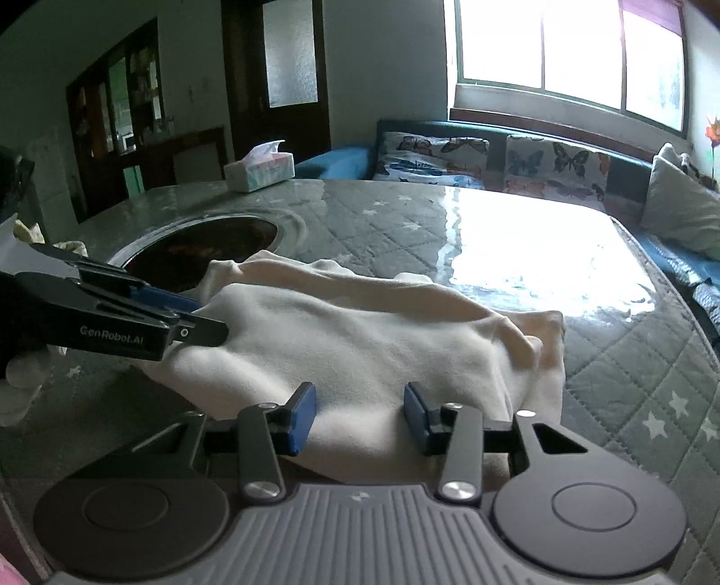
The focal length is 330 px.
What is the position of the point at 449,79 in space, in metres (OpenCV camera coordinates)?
(0.553, -1.440, 1.652)

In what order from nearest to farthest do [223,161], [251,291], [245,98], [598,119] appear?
[251,291], [598,119], [245,98], [223,161]

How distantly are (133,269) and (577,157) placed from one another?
194.8cm

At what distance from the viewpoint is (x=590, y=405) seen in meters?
0.168

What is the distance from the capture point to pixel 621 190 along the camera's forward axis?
1.381 m

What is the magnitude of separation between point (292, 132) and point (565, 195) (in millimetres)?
1933

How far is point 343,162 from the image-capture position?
1.479 metres

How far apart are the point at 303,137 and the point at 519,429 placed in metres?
2.573

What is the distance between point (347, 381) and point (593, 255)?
1.185 feet

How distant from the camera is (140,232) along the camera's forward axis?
49.0cm

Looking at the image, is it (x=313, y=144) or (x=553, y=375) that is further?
(x=313, y=144)

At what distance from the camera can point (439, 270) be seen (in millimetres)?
312

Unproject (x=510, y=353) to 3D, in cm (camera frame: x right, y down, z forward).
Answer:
(9.1, 2.4, 18.7)

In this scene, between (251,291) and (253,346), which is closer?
(253,346)

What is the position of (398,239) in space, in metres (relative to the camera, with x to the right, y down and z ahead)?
(0.043, -0.084, 0.375)

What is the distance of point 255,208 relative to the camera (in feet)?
1.681

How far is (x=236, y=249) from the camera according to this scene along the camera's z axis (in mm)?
384

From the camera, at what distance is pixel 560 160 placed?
1.420 metres

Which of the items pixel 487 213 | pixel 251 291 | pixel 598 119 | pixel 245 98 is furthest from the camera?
pixel 245 98

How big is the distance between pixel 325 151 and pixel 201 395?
7.568ft

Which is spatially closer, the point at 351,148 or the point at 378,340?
the point at 378,340

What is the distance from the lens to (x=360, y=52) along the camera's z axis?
161.2 centimetres

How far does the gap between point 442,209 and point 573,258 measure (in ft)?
0.666
